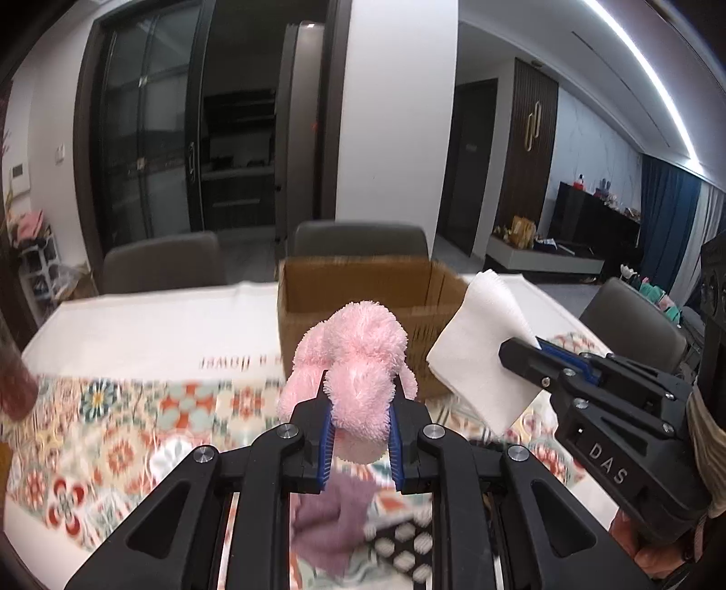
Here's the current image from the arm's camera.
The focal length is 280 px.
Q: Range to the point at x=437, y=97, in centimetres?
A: about 110.1 centimetres
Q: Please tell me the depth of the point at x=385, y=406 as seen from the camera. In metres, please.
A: about 0.094 metres
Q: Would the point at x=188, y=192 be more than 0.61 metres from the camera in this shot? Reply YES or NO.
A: YES
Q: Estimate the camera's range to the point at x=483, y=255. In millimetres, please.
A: about 2685 millimetres
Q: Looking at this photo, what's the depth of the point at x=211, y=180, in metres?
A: about 2.668 metres
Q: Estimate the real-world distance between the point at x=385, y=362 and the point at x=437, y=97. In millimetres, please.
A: about 1548 millimetres
